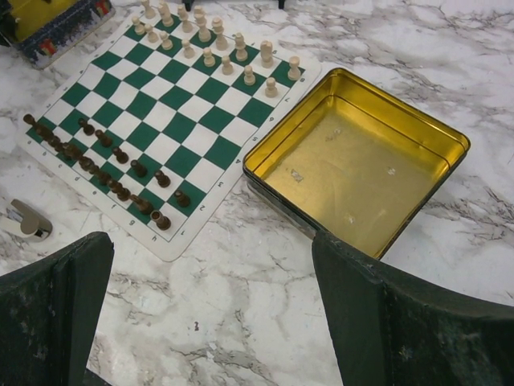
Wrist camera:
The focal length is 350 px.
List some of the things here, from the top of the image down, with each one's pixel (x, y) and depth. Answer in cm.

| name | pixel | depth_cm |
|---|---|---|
| cream chess piece | [186, 26] | 54.5 |
| cream chess piece | [221, 42] | 51.2 |
| cream chess piece | [167, 44] | 53.5 |
| cream chess piece | [266, 47] | 46.4 |
| cream chess piece | [189, 52] | 52.0 |
| cream chess piece | [241, 54] | 49.9 |
| cream chess piece | [294, 73] | 47.0 |
| cream chess piece | [249, 78] | 47.9 |
| cream chess piece | [271, 90] | 46.5 |
| green white chessboard | [190, 112] | 48.1 |
| gold metal tray | [352, 161] | 41.0 |
| dark brown chess piece | [161, 221] | 40.4 |

